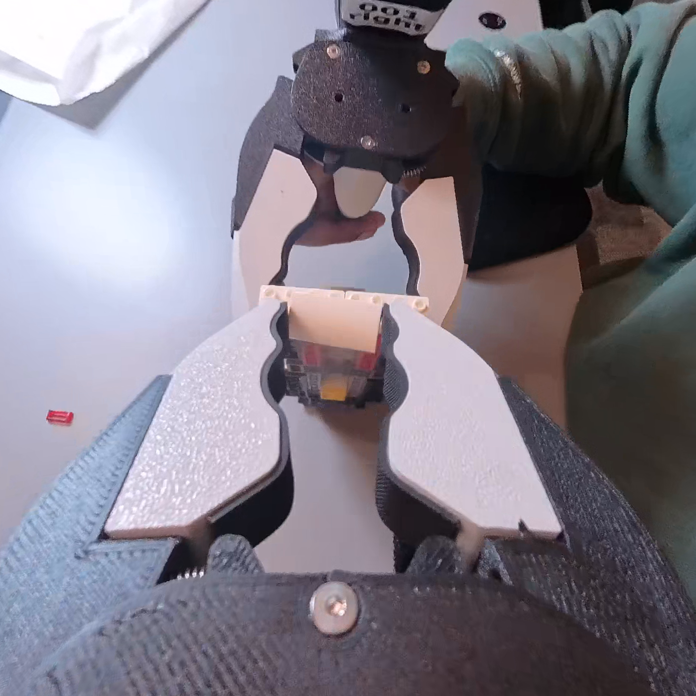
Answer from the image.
Quick one: depth of the green sleeve seen at [635, 114]? Tell me briefly. The green sleeve seen at [635, 114] lies at roughly 12.2 in from the camera.
Quick one: depth of the white bag seen at [66, 10]? Tell me briefly. The white bag seen at [66, 10] lies at roughly 15.1 in from the camera.
Quick one: depth of the point at [672, 359]? Tell me briefly. The point at [672, 359] lies at roughly 10.4 in from the camera.
Quick one: depth of the point at [320, 340]? Tell me briefly. The point at [320, 340] lies at roughly 5.6 in from the camera.
Quick one: depth of the point at [351, 102]? Tell me briefly. The point at [351, 102] lies at roughly 6.8 in from the camera.
Quick one: depth of the point at [498, 195]? Tell me briefly. The point at [498, 195] lies at roughly 14.7 in from the camera.
distance camera the point at [406, 145]
Tell me briefly. The point at [406, 145] sits 6.9 in from the camera.
Find the depth of the point at [649, 205]. Tell me briefly. In this image, the depth of the point at [649, 205] is roughly 13.3 in.
